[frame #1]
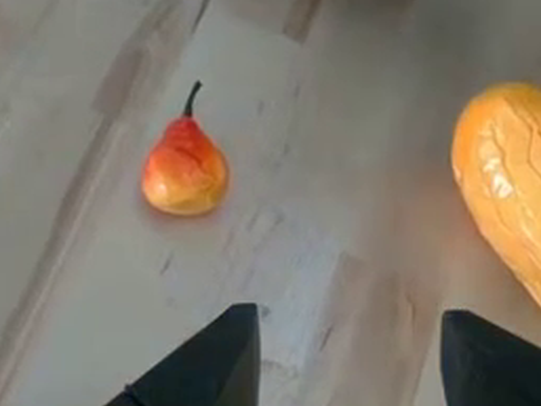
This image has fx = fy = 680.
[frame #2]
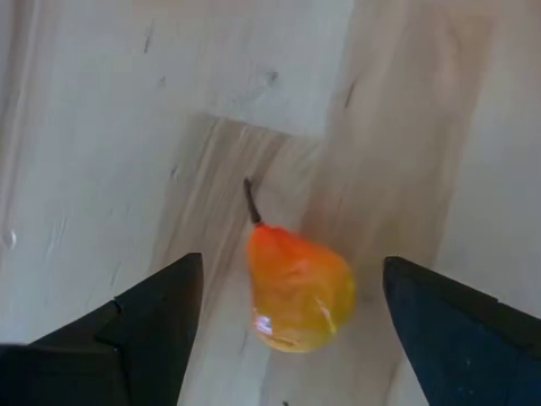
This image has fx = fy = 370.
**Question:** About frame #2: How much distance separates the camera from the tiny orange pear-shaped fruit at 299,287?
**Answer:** 9.2 cm

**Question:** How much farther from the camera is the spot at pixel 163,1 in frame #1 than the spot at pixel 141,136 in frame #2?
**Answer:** 17.2 cm

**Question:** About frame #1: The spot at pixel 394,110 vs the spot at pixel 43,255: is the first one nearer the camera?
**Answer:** nope

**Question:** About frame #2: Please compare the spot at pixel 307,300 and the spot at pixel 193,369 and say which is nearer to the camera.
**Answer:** the spot at pixel 307,300

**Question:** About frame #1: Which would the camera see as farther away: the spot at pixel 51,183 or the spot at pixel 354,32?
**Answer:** the spot at pixel 354,32

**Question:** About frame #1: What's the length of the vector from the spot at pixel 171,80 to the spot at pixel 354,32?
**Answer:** 8.2 cm

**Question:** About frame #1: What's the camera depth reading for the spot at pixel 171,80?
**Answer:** 27.4 cm

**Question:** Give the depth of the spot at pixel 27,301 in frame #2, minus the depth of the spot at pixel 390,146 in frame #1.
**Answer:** -16.3 cm

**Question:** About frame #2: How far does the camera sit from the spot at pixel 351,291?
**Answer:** 9.8 cm

